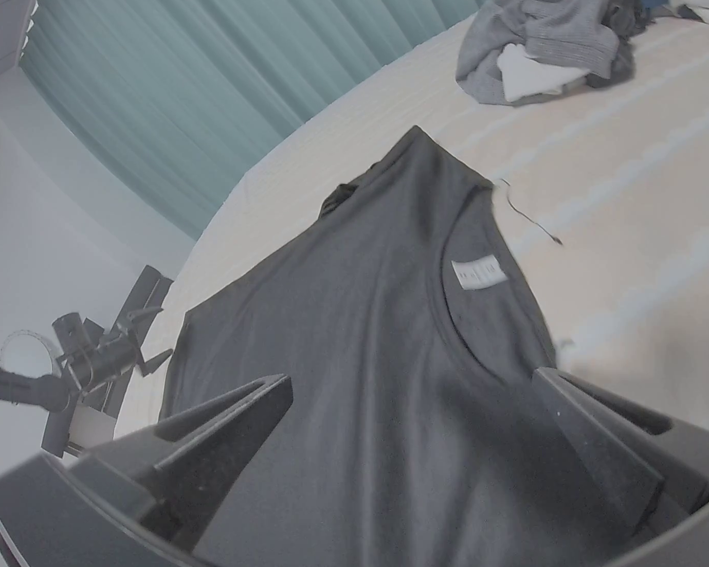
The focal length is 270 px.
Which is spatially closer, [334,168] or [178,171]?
[334,168]

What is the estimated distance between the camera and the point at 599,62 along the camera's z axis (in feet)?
0.41

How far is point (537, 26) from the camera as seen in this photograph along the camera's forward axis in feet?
0.48

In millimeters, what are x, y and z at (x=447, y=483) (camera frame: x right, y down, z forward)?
(42, 103, 115)

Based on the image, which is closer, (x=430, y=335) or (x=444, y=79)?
(x=430, y=335)

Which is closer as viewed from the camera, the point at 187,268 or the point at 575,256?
the point at 575,256

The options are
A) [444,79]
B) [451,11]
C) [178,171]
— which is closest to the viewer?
[444,79]

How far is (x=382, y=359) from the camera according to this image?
0.587ft

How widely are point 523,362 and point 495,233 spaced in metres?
0.09

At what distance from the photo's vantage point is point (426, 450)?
132 millimetres

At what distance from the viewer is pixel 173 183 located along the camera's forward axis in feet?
6.19

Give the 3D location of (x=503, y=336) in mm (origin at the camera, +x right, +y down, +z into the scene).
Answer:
(82, 32, 135)

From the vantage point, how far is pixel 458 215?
19.5 centimetres

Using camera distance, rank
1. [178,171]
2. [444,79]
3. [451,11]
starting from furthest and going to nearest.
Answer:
[178,171] → [451,11] → [444,79]

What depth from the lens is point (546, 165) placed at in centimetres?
16.7

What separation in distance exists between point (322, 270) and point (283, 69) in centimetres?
148.4

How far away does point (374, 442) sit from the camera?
0.504 ft

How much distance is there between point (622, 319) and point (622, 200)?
8.5cm

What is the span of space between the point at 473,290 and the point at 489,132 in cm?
19.5

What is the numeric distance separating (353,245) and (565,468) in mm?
245

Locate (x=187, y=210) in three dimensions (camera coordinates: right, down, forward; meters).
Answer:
(-1.467, -0.578, 2.114)

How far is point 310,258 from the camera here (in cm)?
32.1

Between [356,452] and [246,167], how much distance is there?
1.95 metres
